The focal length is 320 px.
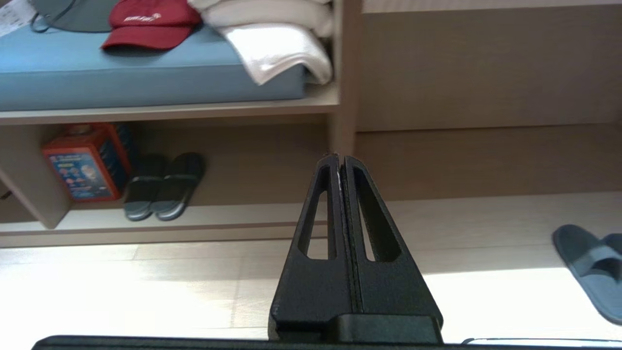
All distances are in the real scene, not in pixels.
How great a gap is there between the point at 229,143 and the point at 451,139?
33.87 inches

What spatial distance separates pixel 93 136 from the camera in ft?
2.85

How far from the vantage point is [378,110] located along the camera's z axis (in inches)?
49.04

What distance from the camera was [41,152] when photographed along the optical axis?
2.726 feet

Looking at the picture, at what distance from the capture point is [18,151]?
0.77 meters

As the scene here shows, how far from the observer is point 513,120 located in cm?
128.1

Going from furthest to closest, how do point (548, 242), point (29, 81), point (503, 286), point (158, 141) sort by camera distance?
point (158, 141), point (548, 242), point (503, 286), point (29, 81)

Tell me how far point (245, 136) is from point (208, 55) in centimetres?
57.1

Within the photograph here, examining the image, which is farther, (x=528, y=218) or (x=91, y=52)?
(x=528, y=218)

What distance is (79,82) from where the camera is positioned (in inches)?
24.45

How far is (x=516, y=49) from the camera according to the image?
3.601 feet

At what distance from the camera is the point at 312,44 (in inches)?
25.56

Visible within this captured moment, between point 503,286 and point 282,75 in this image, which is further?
point 503,286

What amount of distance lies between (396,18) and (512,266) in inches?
32.08

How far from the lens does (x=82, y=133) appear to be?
876 millimetres

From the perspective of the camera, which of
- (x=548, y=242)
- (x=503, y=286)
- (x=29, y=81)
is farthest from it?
(x=548, y=242)

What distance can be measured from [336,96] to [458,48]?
685mm

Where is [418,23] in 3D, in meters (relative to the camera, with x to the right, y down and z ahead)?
(0.352, -0.509, 1.041)

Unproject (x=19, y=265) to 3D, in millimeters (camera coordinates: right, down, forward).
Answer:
(-819, 248, 873)

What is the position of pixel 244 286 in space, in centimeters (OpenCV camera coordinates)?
(-17.5, 28.4, 81.6)

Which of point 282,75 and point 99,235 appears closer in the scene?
point 282,75

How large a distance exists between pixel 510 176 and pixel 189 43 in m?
1.07

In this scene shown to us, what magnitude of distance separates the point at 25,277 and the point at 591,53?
1.92m
